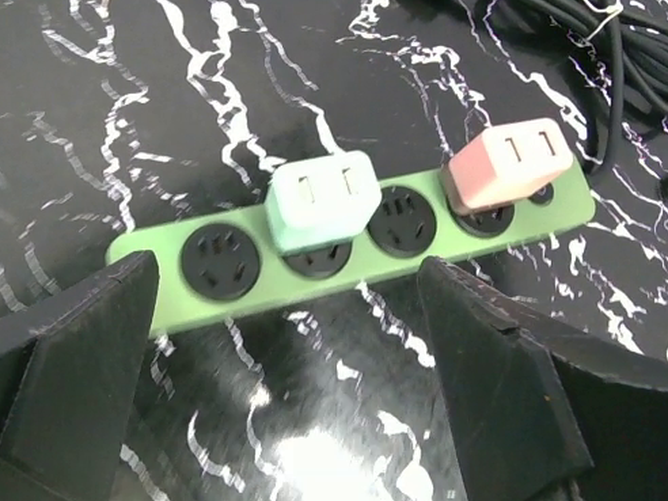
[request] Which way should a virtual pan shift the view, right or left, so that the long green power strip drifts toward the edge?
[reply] right
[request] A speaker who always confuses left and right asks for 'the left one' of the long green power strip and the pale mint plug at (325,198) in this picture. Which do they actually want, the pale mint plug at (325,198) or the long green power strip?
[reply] the pale mint plug
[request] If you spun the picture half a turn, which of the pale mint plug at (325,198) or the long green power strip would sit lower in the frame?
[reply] the pale mint plug
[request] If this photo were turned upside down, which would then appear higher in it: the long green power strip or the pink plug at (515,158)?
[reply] the long green power strip
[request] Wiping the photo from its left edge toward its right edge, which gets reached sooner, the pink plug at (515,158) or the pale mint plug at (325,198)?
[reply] the pale mint plug
